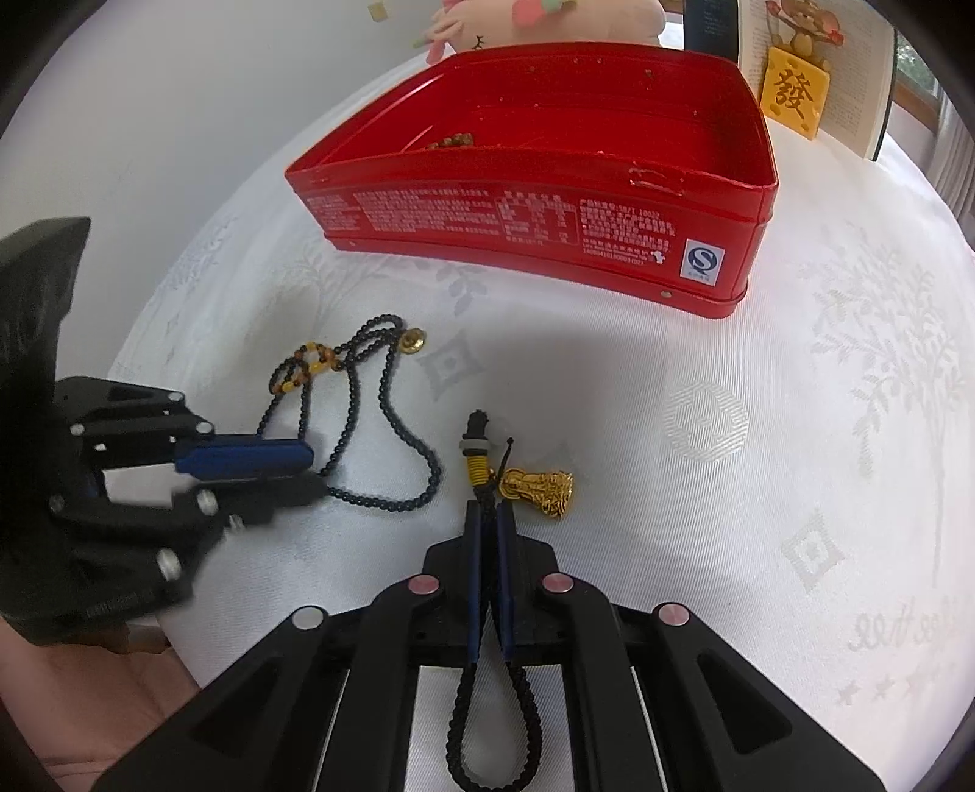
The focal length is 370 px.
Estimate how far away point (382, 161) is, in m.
0.132
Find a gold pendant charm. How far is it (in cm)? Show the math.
Location: (549, 490)
Edges: (501, 477), (571, 498)
Apparent size = √((571 - 501)² + (498 - 477)²) = 73 px
Actual size ≈ 2.5 cm
Depth = focal length · actual size / apparent size = 370 · 2.5 / 73 = 12.7 cm
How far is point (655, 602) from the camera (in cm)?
10.1
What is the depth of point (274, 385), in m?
0.180
